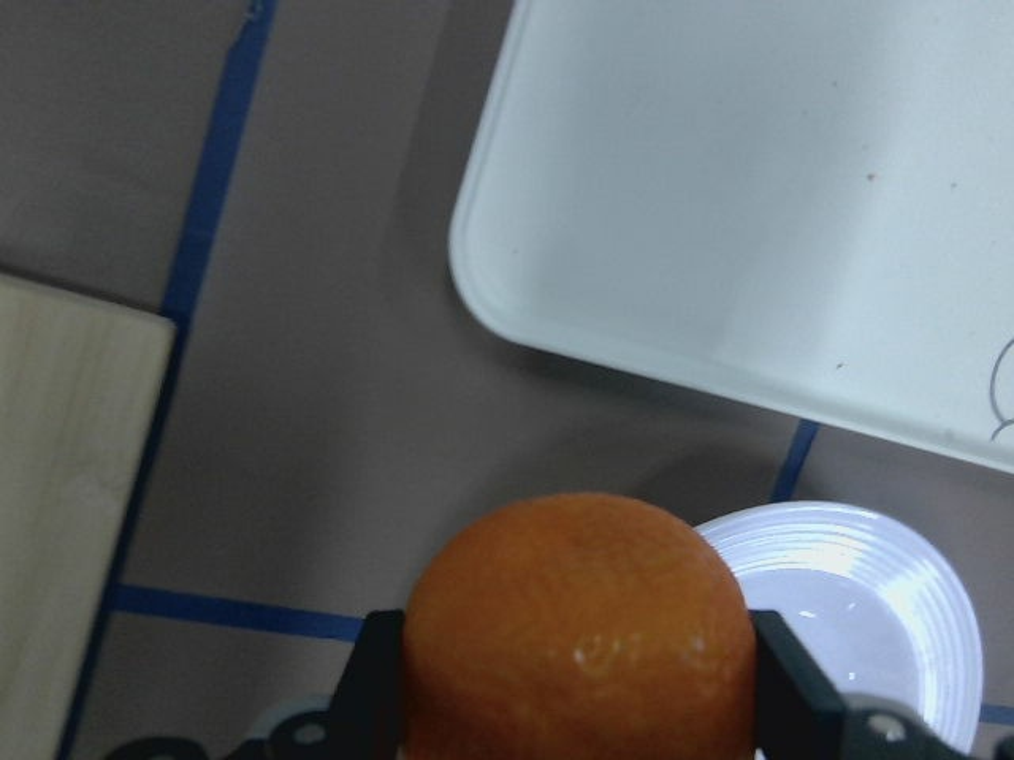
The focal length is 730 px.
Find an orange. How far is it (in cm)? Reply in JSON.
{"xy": [579, 629], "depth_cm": 12.1}
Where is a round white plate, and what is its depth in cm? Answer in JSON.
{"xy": [861, 586], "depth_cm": 29.4}
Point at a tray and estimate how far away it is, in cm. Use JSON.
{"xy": [734, 198], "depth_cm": 27.0}
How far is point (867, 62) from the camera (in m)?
0.273
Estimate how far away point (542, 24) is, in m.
0.239
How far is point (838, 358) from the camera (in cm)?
29.7
